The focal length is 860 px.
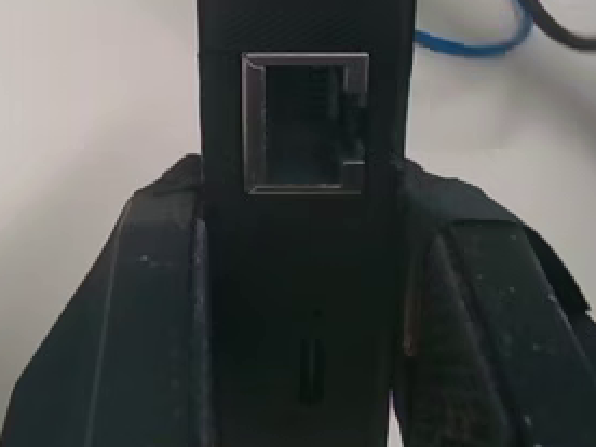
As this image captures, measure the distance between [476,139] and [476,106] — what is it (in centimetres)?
2.3

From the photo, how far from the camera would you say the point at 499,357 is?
0.217 feet

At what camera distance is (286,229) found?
0.272 ft

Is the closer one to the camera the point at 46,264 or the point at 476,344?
the point at 476,344

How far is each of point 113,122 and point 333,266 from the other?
16.7cm

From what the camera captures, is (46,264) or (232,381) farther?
(46,264)

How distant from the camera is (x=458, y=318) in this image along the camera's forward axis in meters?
0.07

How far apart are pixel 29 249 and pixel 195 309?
138 mm

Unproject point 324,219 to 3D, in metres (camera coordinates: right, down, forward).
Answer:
(0.002, -0.001, 0.083)

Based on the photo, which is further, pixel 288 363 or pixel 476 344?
pixel 288 363

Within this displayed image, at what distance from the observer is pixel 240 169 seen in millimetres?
81

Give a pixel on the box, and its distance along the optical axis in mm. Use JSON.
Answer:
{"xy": [303, 242], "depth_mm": 84}

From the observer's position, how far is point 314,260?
8.4 centimetres

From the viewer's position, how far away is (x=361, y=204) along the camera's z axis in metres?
0.08

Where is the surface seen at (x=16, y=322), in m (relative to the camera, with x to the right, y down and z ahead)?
(-0.061, 0.021, 0.182)

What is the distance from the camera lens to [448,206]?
0.271ft

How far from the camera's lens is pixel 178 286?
0.233 feet
